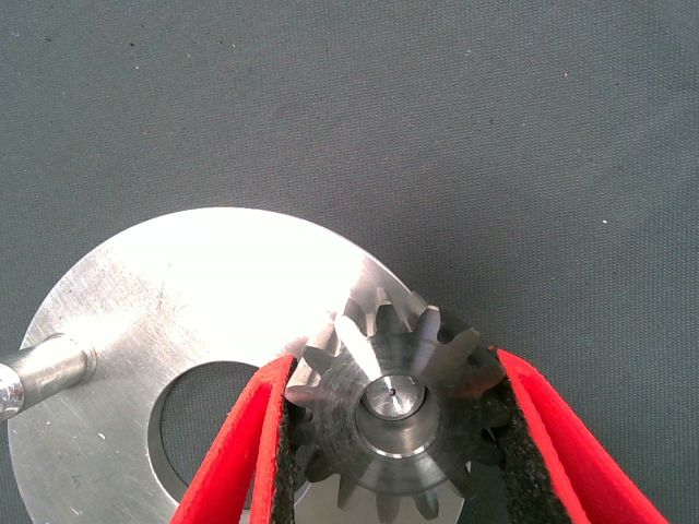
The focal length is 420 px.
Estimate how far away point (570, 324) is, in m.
0.115
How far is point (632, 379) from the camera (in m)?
0.116
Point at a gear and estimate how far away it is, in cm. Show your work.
Position in the image: (404, 406)
Endpoints: (340, 481), (460, 333)
Size in pixels = √((460 − 340)² + (481 − 333)²) = 191 px
Physical size ≈ 3.6 cm
Distance from the camera = focal length × physical size / size in pixels = 420 × 3.6 / 191 = 7.9 cm
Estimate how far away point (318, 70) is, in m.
0.111
